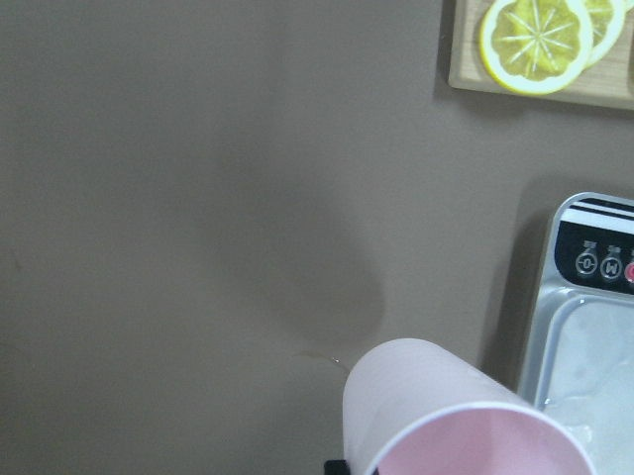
How distant is the surface at (603, 428) from the surface at (194, 224)?
Answer:
24.4 centimeters
Need depth of the surface at (136, 250) from the camera.
Answer:
25.4 centimeters
Quick one: depth of the surface at (603, 428)?
Answer:
24.0 centimeters
How far is the surface at (327, 154) from where the picture was taken?
Answer:
25.9 centimeters
